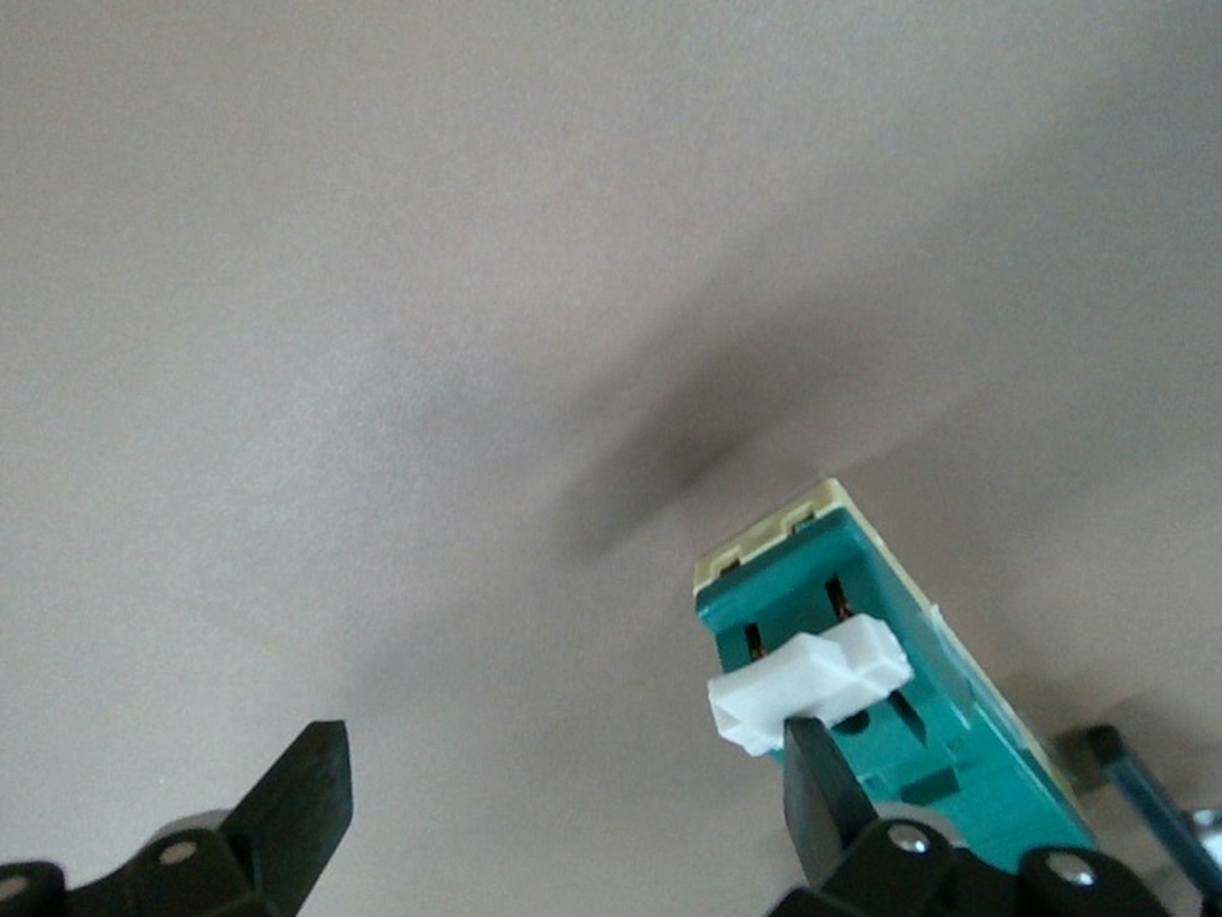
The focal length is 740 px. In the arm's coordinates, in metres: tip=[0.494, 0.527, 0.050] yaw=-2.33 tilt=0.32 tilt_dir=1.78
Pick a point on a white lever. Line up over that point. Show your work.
White lever: pixel (806, 684)
Going straight down, the gripper lands at: (607, 608)
Offset right in the picture: about 0.050 m
Offset up in the picture: about 0.018 m, after correcting for the viewing angle (in raw pixels, the point is below the landing spot)
Picture right, in the arm's axes = (cos(yaw), sin(yaw)) = (cos(-2.33), sin(-2.33)) = (-0.688, -0.725)
Picture up, in the arm's axes = (-sin(yaw), cos(yaw)) = (0.725, -0.688)
Move = offset right * picture right + offset up * picture up = 0.050 * (-0.688, -0.725) + 0.018 * (0.725, -0.688) = (-0.021, -0.049) m
New position = tip + move = (0.494, 0.527) + (-0.021, -0.049) = (0.473, 0.478) m
Length of the move = sqrt((-0.021)^2 + (-0.049)^2) = 0.053 m
Lined up to begin with (within 0.02 m)? 0.053 >= 0.02, so no
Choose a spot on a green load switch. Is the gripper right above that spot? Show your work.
Green load switch: pixel (961, 746)
Going straight down, the gripper lands at: (607, 608)
Offset right in the picture: about 0.090 m
Offset up in the picture: about -0.010 m
Picture right, in the arm's axes = (cos(yaw), sin(yaw)) = (cos(-2.33), sin(-2.33)) = (-0.688, -0.725)
Picture up, in the arm's axes = (-sin(yaw), cos(yaw)) = (0.725, -0.688)
Move = offset right * picture right + offset up * picture up = 0.090 * (-0.688, -0.725) + (-0.010) * (0.725, -0.688) = (-0.069, -0.058) m
New position = tip + move = (0.494, 0.527) + (-0.069, -0.058) = (0.425, 0.469) m
Length of the move = sqrt((-0.069)^2 + (-0.058)^2) = 0.090 m
Lined up (within 0.02 m)? 0.090 >= 0.02, so no
